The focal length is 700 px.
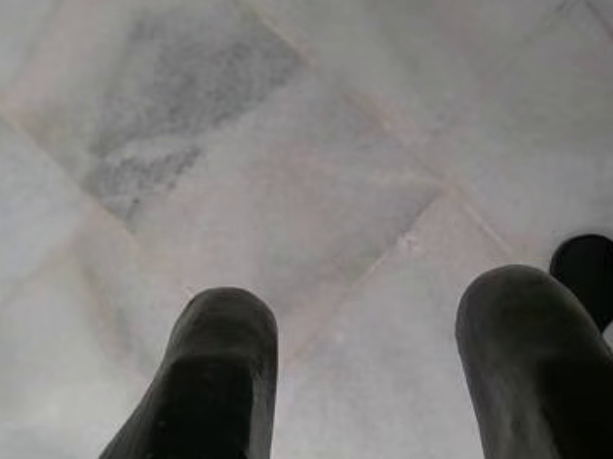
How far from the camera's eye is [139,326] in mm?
695

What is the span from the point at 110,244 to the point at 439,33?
0.37 meters

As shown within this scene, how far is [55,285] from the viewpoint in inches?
28.35

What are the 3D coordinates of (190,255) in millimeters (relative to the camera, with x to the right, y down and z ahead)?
(-112, 26, 680)

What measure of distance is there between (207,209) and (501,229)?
0.898 ft

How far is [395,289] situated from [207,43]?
29.1 cm

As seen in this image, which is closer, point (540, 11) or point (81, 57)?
point (540, 11)

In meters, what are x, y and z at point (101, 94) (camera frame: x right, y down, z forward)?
(-0.202, -0.132, 0.704)

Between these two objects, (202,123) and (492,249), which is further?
(202,123)

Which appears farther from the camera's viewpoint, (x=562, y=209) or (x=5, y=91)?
(x=5, y=91)

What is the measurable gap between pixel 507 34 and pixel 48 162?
46.0cm

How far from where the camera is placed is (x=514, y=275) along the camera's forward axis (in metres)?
0.10

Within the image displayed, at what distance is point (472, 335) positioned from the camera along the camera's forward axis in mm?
93

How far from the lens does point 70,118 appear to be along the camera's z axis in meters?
0.71

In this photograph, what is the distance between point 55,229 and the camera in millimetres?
720

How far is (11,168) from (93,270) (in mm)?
140

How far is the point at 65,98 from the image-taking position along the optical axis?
0.71 meters

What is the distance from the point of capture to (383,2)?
2.070ft

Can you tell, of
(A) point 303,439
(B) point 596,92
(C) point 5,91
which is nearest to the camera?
(B) point 596,92

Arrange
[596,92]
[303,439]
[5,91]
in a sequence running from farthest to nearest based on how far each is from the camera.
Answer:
[5,91]
[303,439]
[596,92]

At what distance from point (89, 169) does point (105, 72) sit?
97 millimetres

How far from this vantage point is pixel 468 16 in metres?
0.61

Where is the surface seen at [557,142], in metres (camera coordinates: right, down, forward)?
(0.213, -0.073, 0.593)
